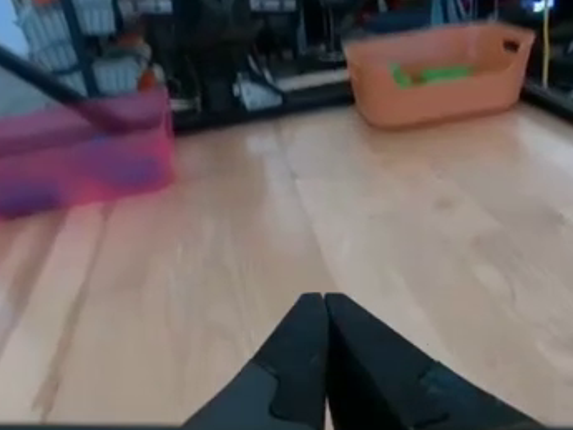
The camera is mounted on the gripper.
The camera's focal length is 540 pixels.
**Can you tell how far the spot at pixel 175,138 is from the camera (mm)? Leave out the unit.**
709

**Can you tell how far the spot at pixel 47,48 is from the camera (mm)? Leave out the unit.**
2495

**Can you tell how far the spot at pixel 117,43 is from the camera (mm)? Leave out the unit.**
2664

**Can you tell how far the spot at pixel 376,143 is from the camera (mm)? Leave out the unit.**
593

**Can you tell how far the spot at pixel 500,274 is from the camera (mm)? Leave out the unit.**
360

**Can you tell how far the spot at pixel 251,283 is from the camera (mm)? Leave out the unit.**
389

